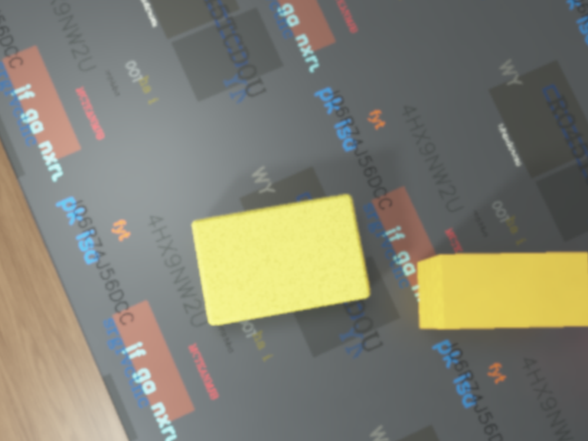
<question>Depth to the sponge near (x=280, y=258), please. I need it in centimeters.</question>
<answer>37.7 centimeters</answer>
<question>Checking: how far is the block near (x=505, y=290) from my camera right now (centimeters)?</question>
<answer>36.2 centimeters</answer>
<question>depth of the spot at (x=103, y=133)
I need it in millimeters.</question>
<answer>407 millimeters</answer>
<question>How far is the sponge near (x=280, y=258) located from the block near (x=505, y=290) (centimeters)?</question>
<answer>13.0 centimeters</answer>
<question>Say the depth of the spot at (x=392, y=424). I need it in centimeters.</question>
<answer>39.3 centimeters</answer>
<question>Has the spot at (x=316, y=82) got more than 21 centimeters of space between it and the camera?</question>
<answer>yes</answer>
